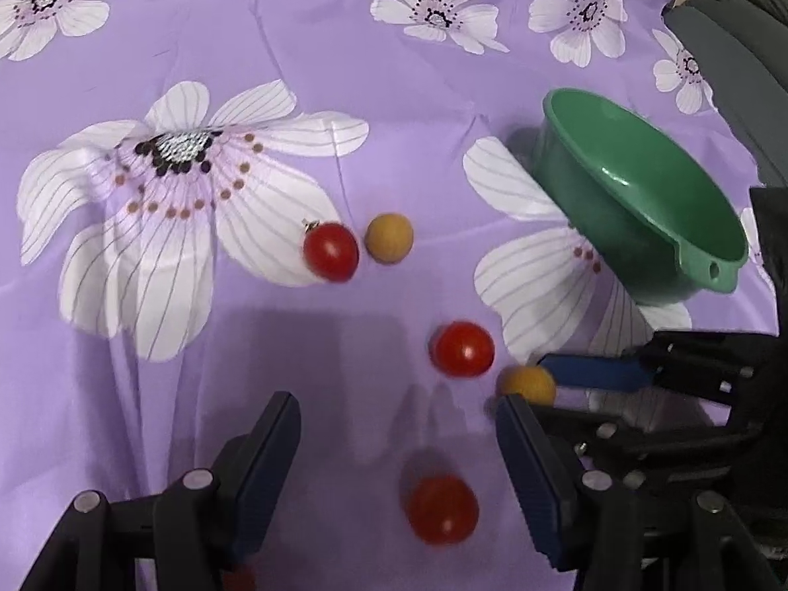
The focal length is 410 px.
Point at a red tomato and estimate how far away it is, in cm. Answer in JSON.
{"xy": [441, 506], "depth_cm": 13.6}
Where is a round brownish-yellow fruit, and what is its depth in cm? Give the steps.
Pixel: (390, 234)
Edge pixels: (389, 213), (389, 264)
Size in pixels = 264 − 213 = 51 px
Actual size ≈ 2.8 cm
Depth = focal length × actual size / size in pixels = 410 × 2.8 / 51 = 22.5 cm
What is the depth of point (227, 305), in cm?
18.4
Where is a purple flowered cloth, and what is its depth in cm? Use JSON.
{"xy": [166, 73], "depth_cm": 27.8}
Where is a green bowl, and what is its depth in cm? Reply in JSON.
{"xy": [636, 162], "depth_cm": 34.8}
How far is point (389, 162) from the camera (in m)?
0.255
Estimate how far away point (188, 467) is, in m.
0.134
